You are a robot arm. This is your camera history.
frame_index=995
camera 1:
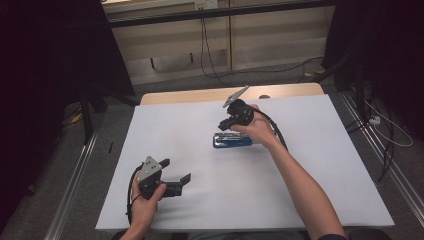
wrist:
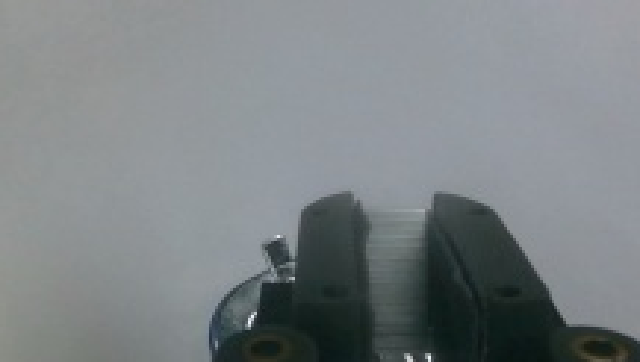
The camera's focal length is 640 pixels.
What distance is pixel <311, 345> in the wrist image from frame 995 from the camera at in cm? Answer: 7.0 centimetres
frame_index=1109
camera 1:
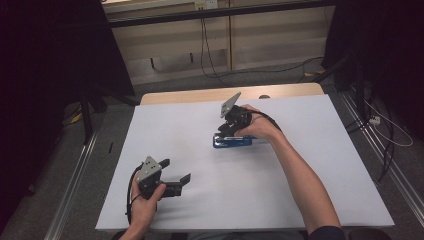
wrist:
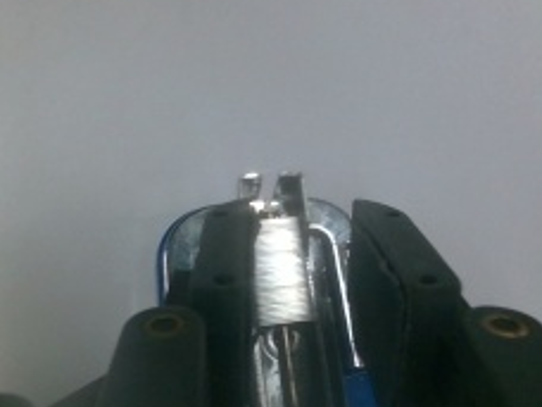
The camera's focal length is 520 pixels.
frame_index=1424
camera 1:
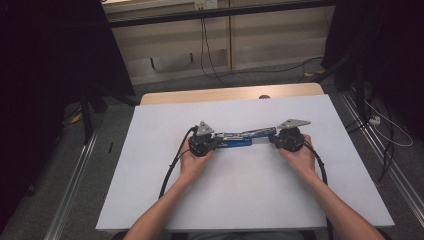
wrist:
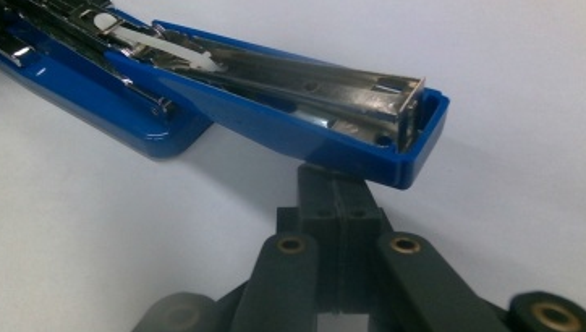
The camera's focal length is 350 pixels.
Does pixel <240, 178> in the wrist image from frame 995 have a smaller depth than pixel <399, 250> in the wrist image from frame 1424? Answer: nope
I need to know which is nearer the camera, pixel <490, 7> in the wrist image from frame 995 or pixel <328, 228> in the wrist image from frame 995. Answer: pixel <328, 228> in the wrist image from frame 995
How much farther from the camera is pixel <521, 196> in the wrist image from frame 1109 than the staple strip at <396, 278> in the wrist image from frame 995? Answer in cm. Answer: 7.0 centimetres
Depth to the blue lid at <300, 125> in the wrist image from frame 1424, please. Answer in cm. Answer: 7.8 centimetres
